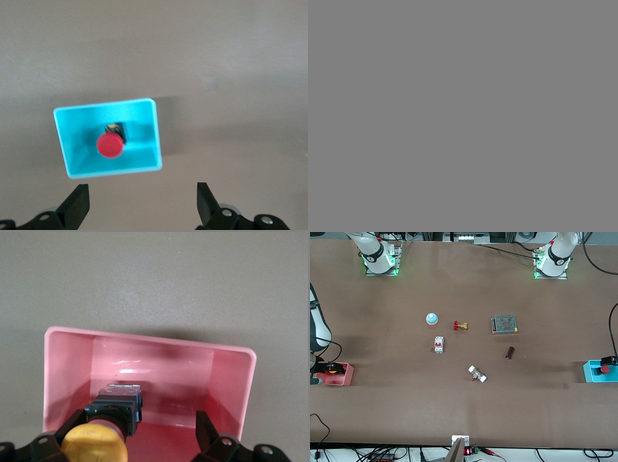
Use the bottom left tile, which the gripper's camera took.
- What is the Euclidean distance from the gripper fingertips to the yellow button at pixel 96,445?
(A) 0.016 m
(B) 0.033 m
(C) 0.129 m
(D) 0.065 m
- D
